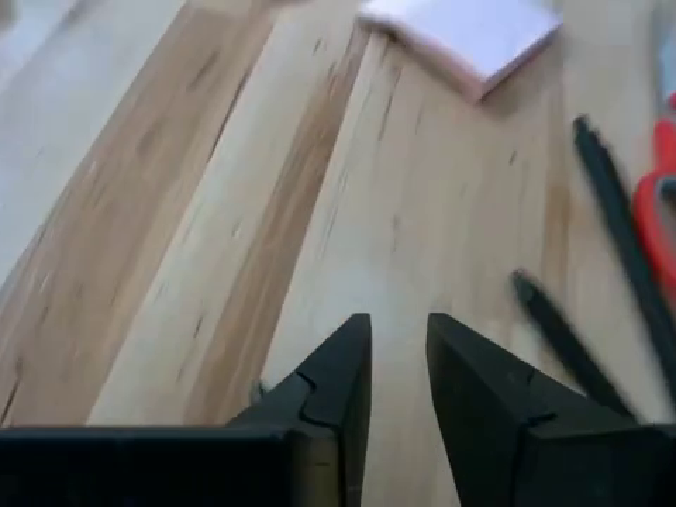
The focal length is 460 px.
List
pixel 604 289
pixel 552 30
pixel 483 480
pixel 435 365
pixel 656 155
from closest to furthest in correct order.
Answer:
pixel 483 480 → pixel 435 365 → pixel 604 289 → pixel 656 155 → pixel 552 30

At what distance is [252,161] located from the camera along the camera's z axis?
0.589 feet

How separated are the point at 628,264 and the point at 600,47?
12.6cm

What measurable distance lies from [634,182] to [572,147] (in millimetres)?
30

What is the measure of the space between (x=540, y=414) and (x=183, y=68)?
0.641 ft

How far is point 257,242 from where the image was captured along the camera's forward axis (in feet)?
0.538

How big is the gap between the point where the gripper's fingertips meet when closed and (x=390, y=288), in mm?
52

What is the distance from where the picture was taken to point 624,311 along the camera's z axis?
0.161 m

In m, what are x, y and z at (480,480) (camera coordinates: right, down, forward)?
(0.023, 0.037, 0.071)

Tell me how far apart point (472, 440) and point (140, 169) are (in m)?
0.152

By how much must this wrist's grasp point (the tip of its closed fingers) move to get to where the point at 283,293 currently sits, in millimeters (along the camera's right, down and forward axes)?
(-34, -6, 48)

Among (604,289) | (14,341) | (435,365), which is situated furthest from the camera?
(604,289)

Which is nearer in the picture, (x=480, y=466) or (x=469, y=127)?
(x=480, y=466)

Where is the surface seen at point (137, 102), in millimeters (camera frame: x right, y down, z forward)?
(-81, -61, 188)

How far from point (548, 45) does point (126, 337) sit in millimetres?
229

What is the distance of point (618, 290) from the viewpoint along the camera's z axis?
0.541ft

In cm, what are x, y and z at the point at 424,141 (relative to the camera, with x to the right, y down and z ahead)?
(3.6, -4.7, 19.0)

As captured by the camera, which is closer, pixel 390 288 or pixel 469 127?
pixel 390 288

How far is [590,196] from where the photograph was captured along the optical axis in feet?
0.601

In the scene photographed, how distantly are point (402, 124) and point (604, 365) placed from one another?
0.398 ft

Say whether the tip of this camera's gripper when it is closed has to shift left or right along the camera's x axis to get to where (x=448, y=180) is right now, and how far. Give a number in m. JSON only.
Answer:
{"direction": "right", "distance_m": 0.028}

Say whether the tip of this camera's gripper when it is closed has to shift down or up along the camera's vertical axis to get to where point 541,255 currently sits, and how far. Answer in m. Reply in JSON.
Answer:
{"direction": "up", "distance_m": 0.019}

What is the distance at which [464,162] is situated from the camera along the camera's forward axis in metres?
0.186

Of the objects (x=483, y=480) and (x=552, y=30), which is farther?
(x=552, y=30)

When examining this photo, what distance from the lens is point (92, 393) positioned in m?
0.139

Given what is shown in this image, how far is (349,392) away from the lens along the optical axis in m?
0.067

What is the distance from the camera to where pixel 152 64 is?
0.198 metres
